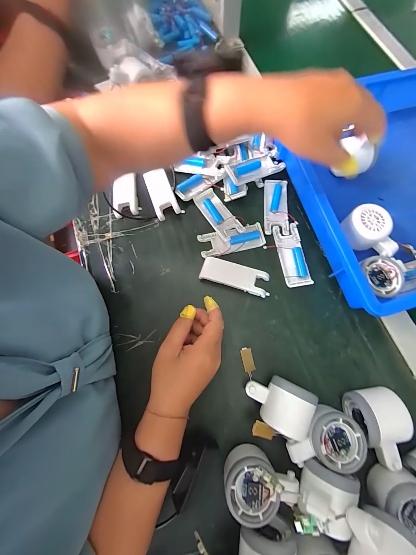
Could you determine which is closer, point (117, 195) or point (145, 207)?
point (117, 195)

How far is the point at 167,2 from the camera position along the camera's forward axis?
526 millimetres

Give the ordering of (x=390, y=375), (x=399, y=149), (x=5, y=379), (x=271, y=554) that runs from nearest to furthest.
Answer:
(x=5, y=379) < (x=271, y=554) < (x=390, y=375) < (x=399, y=149)

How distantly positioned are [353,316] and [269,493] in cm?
25.1

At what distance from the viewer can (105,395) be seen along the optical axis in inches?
11.60

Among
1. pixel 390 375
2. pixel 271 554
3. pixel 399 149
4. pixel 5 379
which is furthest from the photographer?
pixel 399 149

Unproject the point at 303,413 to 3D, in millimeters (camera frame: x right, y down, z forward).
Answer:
(112, 157, 276)

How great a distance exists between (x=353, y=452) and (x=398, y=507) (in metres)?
0.06

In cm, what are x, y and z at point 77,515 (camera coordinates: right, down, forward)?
(-11.7, 21.4, 22.8)

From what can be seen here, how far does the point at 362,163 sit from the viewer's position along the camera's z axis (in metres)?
0.37

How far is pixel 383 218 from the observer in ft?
1.08

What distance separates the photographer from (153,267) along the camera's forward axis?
1.273ft

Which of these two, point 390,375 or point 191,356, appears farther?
point 390,375

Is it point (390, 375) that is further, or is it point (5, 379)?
point (390, 375)

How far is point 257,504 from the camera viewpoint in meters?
0.26

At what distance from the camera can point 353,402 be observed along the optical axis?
0.30 metres

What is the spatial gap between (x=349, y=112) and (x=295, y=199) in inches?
8.44

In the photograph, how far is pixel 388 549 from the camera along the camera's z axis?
218 mm

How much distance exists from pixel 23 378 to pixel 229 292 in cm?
25.9

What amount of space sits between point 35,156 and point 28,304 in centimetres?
13.6

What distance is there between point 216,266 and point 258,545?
1.037 ft

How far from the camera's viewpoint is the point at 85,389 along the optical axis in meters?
0.27

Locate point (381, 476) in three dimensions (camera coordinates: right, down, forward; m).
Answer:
(0.206, 0.235, 0.278)
